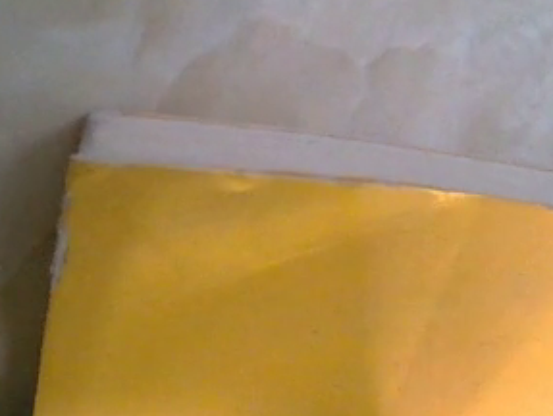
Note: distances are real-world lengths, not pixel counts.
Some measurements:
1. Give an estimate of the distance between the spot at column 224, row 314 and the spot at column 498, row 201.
0.030 m.
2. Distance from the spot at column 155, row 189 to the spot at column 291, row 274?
0.017 m.
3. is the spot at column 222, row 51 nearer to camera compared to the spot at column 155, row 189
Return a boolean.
False
